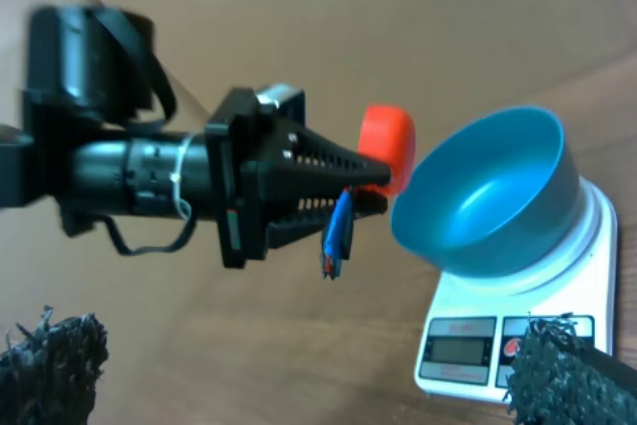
Input: To slide the bright blue bowl at <483, 214> toward the centre of the photo, which side of it should I push, right or left?
Output: right
Input: Suppose the arm on whichever side of the frame is closer handles the white scale at <483, 306>. Is that the right-side arm?
Output: yes
Input: Suppose the photo fades out column by column, beginning on the left. Is the bright blue bowl at <483, 214> gone before the middle of the picture?
Output: no
